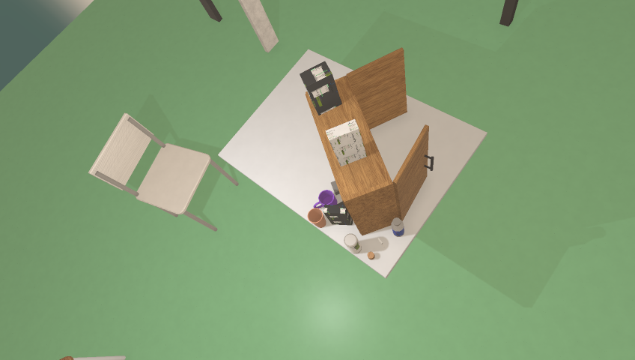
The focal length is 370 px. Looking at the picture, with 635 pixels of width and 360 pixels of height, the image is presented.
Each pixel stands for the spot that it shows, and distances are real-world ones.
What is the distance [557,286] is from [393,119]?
136.8 centimetres

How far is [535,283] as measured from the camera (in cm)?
212.2

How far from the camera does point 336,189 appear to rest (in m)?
1.657

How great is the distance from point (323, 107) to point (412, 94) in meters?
1.686

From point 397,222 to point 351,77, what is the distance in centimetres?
57.7

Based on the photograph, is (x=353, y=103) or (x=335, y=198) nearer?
(x=353, y=103)

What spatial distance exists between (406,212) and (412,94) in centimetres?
151.9

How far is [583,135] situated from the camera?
238.1 cm

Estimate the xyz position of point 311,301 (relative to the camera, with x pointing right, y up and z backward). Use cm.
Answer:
(-4.1, -78.0, -239.5)

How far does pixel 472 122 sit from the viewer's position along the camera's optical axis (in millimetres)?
2603

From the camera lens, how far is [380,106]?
5.370ft

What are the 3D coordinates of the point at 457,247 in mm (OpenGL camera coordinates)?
(871, -416, -2303)

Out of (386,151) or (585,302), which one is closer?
(386,151)

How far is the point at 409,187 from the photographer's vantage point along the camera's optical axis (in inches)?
54.95

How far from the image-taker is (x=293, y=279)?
2.480 metres

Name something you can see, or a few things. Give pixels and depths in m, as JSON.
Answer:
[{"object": "box", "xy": [321, 88], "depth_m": 1.239}, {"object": "cup", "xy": [316, 217], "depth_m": 1.629}, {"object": "mug", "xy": [326, 199], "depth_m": 1.681}]

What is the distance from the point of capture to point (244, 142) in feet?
6.319
